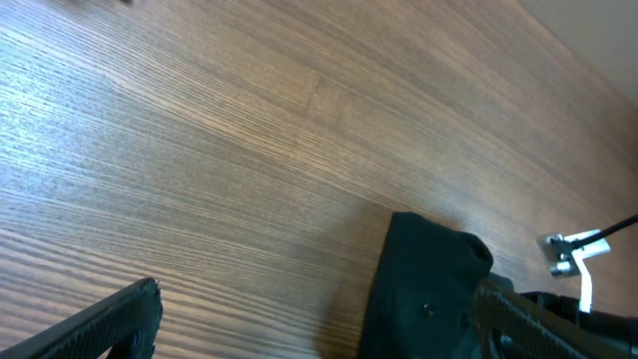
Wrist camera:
Looking down the gripper's axis, the fingertips are behind the dark fabric at (x=402, y=330) by 14 cm.
Measured against the claw, the dark fabric at (x=402, y=330) lies right.
